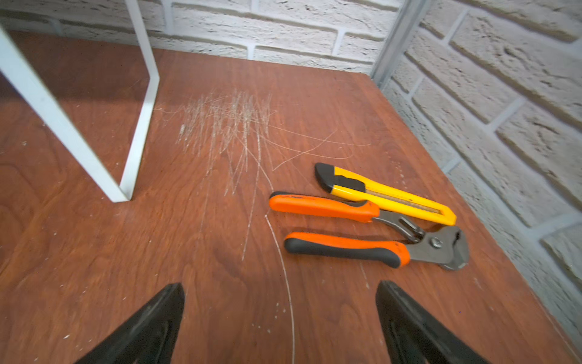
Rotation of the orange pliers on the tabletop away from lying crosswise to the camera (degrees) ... 1
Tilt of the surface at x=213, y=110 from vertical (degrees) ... 90
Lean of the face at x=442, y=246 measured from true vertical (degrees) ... 78
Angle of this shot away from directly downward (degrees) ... 42
